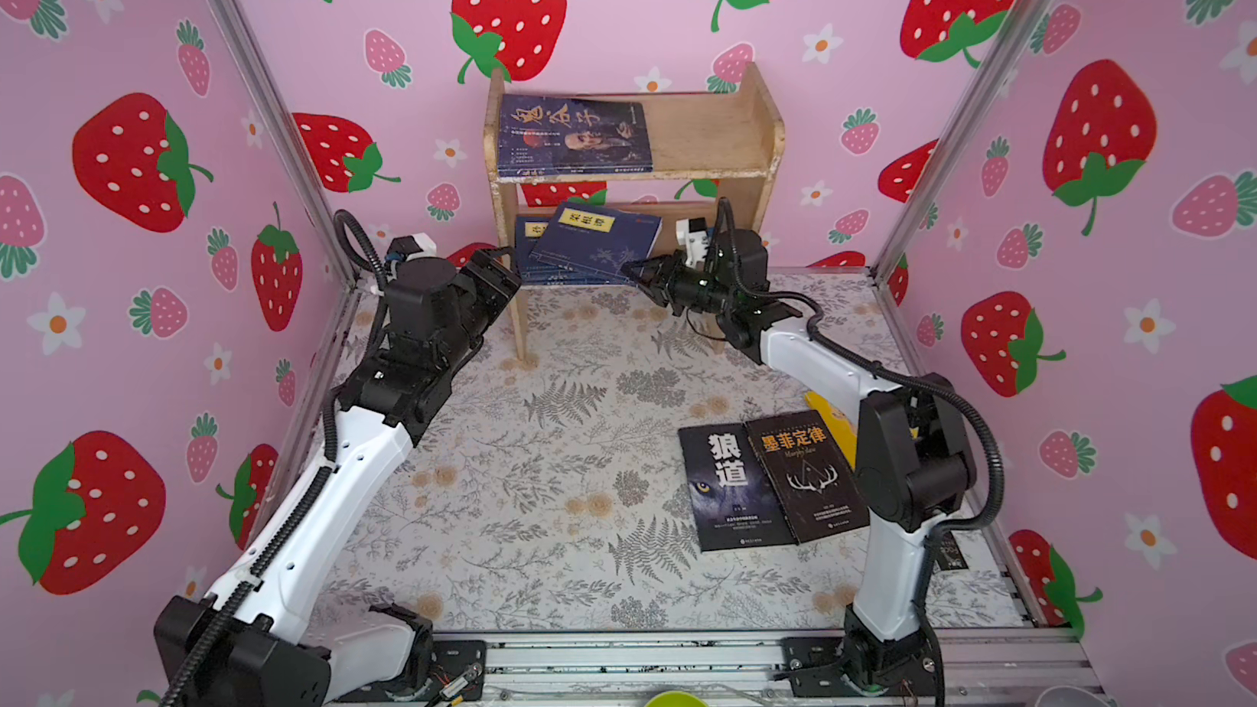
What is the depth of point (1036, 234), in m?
0.847
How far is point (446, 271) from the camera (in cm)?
54.6
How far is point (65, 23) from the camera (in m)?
0.594
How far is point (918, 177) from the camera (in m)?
1.097
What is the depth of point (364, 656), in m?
0.559
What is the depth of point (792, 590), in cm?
82.3
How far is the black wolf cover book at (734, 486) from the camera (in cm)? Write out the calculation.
Real size ~ 20.6 cm
Opposite edges: (722, 424), (747, 548)
Apparent size = sqrt((747 - 722)**2 + (548 - 424)**2) = 126 px
Focal length ~ 560 px
Depth = focal length * real size / apparent size = 560 * 20.6 / 126 = 91.6 cm
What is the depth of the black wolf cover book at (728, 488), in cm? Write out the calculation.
Real size ~ 13.4 cm
Opposite edges: (689, 496), (767, 480)
Apparent size = sqrt((767 - 689)**2 + (496 - 480)**2) = 80 px
Depth = focal length * real size / apparent size = 560 * 13.4 / 80 = 93.8 cm
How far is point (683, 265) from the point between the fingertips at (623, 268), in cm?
10.2
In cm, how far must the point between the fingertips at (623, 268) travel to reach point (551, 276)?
11.7
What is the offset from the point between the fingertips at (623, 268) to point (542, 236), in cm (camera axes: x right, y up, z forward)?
-13.3, 6.0, 5.9
